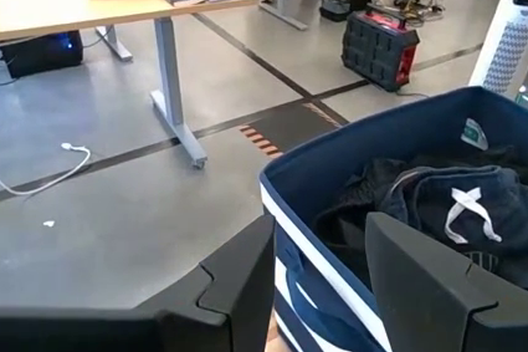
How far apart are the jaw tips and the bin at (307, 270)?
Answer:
0.234 meters.
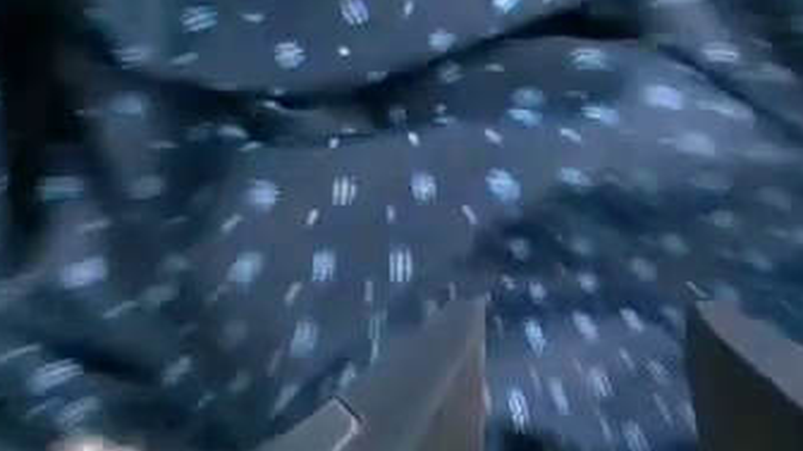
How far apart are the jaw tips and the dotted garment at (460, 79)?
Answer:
0.101 meters.
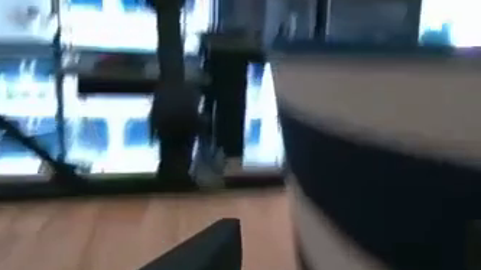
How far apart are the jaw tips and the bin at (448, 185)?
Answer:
0.065 meters.
